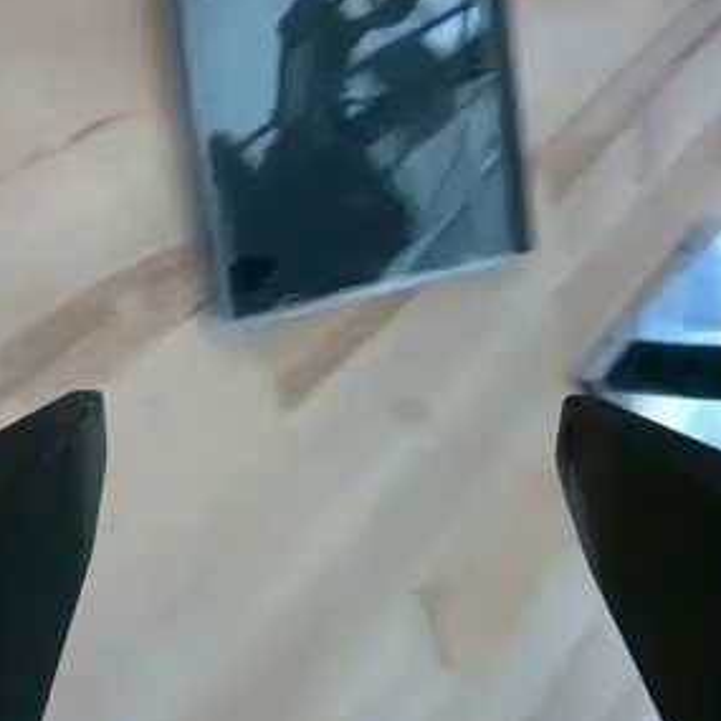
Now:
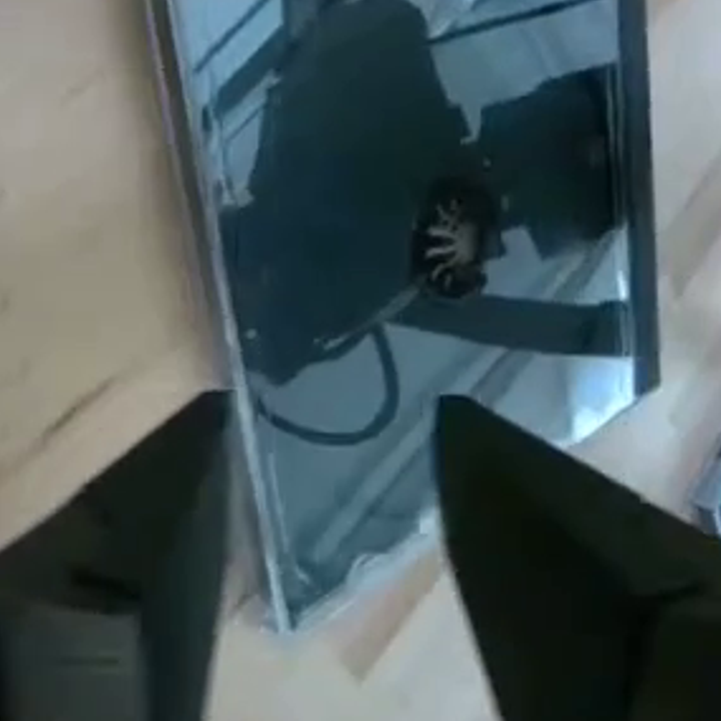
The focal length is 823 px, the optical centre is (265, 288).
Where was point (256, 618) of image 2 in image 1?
[206, 324]
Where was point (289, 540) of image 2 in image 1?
[234, 270]
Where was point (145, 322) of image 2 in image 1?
[140, 86]
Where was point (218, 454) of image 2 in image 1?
on the gripper
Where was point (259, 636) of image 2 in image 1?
[207, 339]
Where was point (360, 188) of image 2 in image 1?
[289, 39]
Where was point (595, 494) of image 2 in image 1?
on the gripper
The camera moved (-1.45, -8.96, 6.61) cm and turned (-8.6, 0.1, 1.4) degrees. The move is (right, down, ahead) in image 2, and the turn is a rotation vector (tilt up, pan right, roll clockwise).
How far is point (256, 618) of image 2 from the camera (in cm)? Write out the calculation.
Same point in image 1: (206, 324)
Lens distortion: small
Corrected for the turn = (206, 324) rotated by (8.6, -0.1, -1.4) degrees = (204, 202)
Disparity in y = 202 - 618 = -416 px
Pixels from centre = 202 - 288 = -86 px
Depth = (focal length · move down - pixels from centre · move ahead) / disparity = (823 · (-8.96) - (-86) · 6.61) / (-416) = (-7374.08 - (-568.46)) / (-416) = -6805.62 / (-416) = 16.4 cm
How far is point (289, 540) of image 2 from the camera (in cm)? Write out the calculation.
Same point in image 1: (234, 270)
Lens distortion: small
Corrected for the turn = (234, 270) rotated by (8.6, -0.1, -1.4) degrees = (230, 146)
Disparity in y = 146 - 540 = -394 px
Pixels from centre = 146 - 288 = -142 px
Depth = (focal length · move down - pixels from centre · move ahead) / disparity = (823 · (-8.96) - (-142) · 6.61) / (-394) = (-7374.08 - (-938.62)) / (-394) = -6435.46 / (-394) = 16.3 cm
